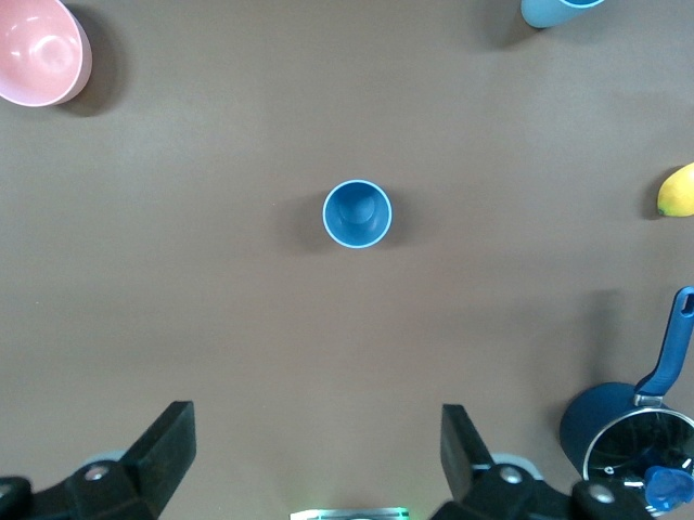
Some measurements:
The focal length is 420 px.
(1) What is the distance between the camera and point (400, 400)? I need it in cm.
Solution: 64.7 cm from the camera.
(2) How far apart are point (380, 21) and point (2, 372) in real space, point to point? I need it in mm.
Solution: About 757 mm.
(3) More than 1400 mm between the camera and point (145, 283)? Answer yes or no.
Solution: No.
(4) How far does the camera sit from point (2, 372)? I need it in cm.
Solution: 64.4 cm from the camera.
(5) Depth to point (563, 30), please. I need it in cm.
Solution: I'd estimate 53.0 cm.
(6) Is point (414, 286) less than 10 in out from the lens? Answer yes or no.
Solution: No.
